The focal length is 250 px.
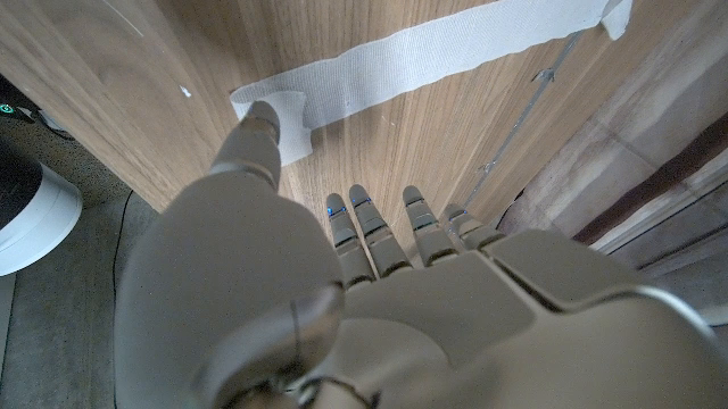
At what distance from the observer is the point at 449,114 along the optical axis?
0.29m

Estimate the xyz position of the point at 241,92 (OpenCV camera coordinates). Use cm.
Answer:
(-7.7, -7.2, 16.8)

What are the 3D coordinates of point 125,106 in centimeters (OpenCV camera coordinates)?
(-13.3, -5.5, 14.5)

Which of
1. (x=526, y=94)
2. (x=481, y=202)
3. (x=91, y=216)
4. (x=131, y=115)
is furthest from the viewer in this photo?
(x=91, y=216)

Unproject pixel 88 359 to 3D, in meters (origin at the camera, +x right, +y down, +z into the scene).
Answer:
(-0.946, 0.480, 0.889)

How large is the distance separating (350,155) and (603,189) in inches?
24.12

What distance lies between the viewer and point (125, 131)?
154 millimetres

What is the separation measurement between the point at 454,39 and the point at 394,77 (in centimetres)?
6.0

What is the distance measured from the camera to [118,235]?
103.3 cm

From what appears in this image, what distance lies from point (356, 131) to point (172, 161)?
151 millimetres

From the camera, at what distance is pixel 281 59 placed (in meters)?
0.17

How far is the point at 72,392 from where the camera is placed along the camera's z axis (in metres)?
0.84

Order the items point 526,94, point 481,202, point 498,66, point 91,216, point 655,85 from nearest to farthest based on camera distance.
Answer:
point 498,66, point 526,94, point 655,85, point 481,202, point 91,216

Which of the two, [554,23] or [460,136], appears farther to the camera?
[460,136]

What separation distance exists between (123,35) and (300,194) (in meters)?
0.17

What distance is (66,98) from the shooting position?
13.1 centimetres

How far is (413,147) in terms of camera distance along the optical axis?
310 mm

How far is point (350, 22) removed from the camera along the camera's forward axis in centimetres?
16.8

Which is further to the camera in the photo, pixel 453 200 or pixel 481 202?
pixel 481 202

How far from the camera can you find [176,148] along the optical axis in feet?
0.58

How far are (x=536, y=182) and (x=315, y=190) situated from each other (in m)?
0.68

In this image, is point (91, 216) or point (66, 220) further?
point (91, 216)

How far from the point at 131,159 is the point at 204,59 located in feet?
0.27
